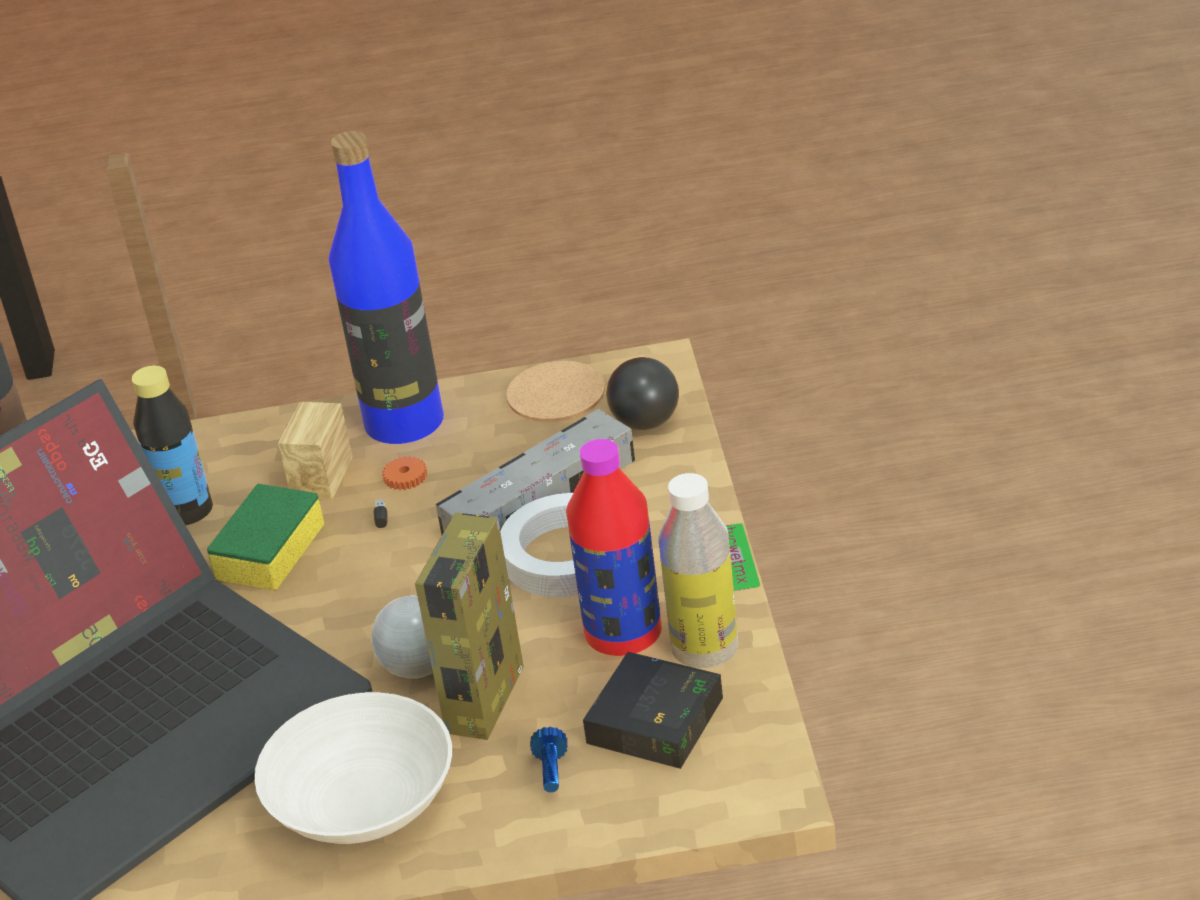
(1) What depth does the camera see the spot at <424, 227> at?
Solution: approx. 3.79 metres
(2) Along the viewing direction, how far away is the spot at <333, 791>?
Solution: approx. 1.70 metres
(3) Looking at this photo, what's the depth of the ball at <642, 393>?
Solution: approx. 1.99 metres
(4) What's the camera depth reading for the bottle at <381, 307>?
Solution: approx. 1.97 metres
